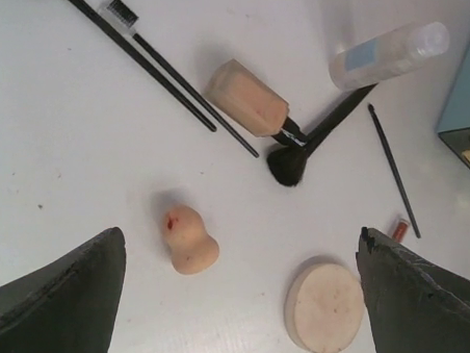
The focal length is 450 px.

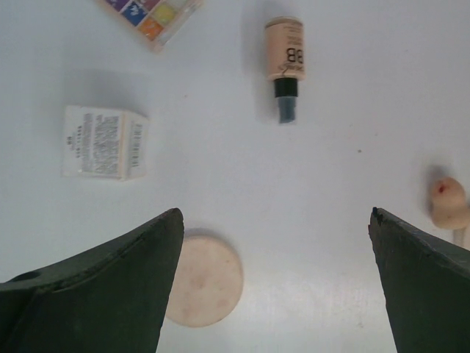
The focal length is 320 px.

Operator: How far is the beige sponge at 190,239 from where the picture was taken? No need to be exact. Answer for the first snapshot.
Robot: The distance from the camera to the beige sponge at 190,239 is 338 mm.
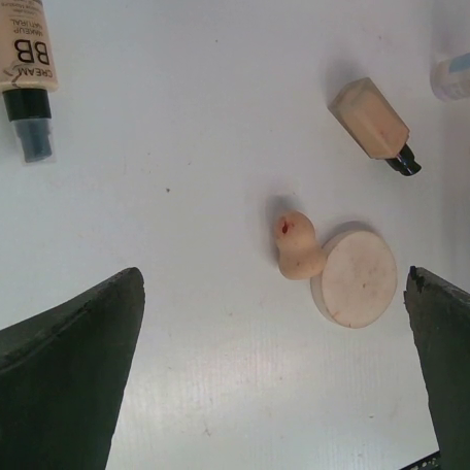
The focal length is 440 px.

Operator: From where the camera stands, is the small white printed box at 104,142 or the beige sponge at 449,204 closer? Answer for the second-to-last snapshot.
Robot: Of the small white printed box at 104,142 and the beige sponge at 449,204, nearest the camera position is the small white printed box.
